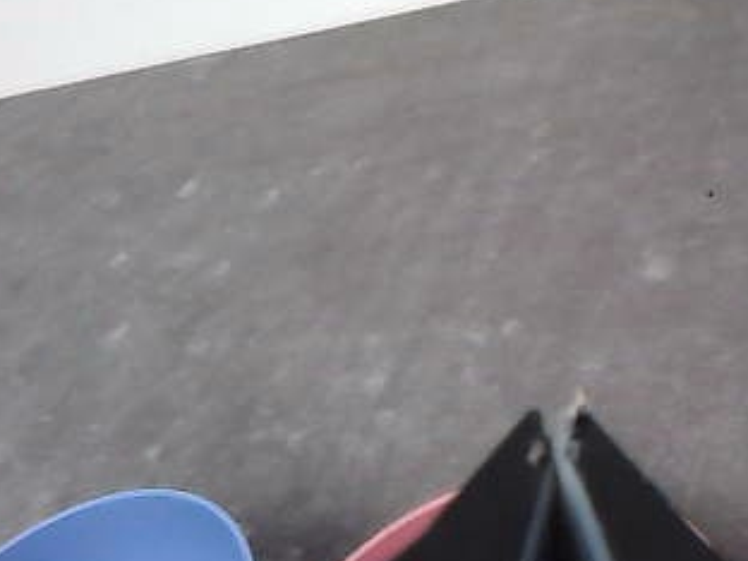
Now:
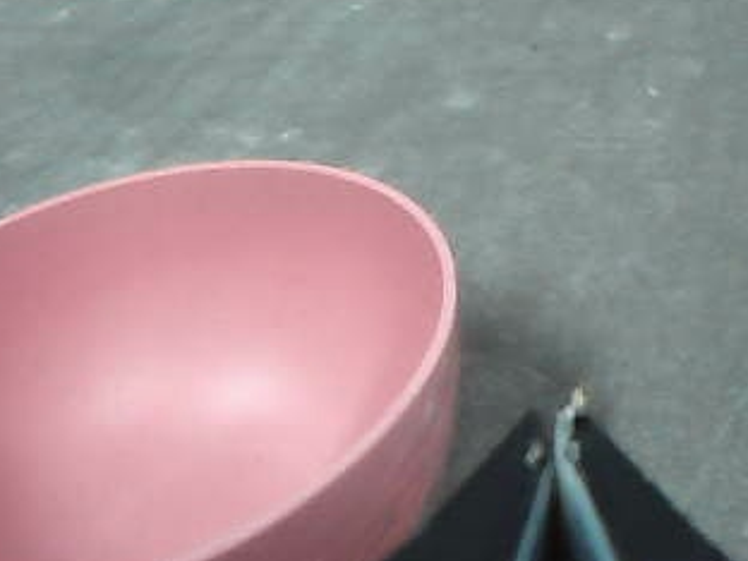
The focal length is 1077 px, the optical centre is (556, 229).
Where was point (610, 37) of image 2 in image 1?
out of view
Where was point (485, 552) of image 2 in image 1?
on the gripper
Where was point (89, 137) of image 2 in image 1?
[337, 347]
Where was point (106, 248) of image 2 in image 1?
hidden
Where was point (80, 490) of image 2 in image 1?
out of view
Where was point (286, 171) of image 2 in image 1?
hidden
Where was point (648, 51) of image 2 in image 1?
out of view
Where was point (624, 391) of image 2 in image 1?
out of view
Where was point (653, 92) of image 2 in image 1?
out of view
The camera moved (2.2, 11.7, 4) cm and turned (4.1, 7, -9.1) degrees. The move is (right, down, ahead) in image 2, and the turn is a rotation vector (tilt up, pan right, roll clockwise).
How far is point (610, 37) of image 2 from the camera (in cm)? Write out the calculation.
In image 1: out of view, so can't triangulate
Depth ≈ 51.9 cm
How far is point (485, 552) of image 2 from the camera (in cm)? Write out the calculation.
In image 1: it moves with the camera, so can't triangulate
Depth ≈ 9.3 cm
